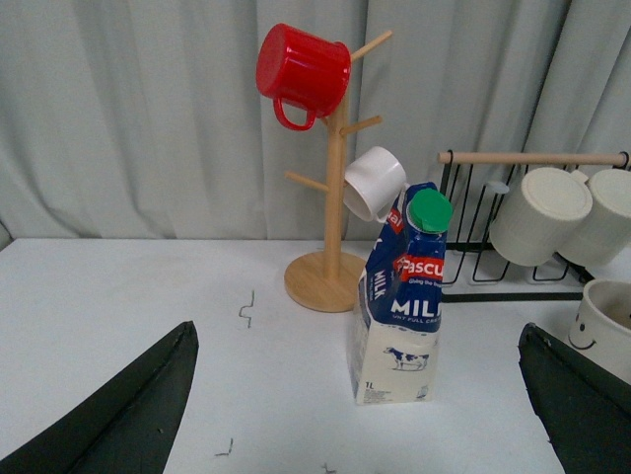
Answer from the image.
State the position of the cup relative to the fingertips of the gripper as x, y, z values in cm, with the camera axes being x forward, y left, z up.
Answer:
(25.4, -25.6, -5.3)
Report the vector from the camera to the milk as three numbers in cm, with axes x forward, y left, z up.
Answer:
(30.1, -6.5, -5.7)
